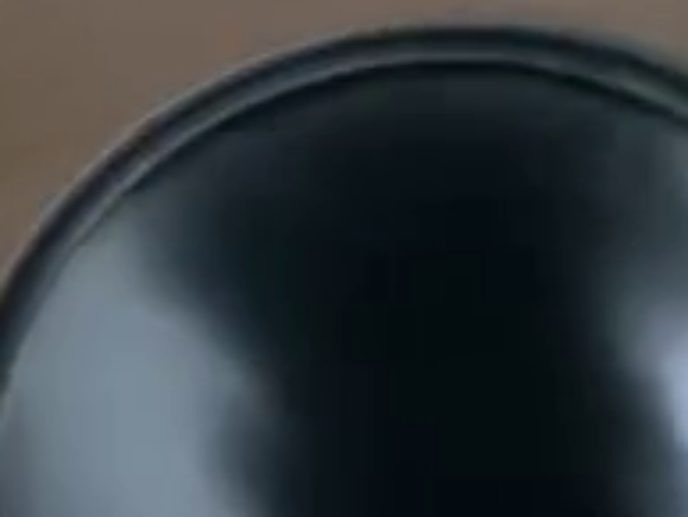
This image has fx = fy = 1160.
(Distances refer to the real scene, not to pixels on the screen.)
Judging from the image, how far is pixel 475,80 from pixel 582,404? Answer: 21 mm.
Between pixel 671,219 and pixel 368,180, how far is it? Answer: 19 mm.
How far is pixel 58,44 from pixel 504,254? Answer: 114 mm.
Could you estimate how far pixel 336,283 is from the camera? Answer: 73 mm.
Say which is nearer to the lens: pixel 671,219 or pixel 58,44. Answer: Pixel 671,219.
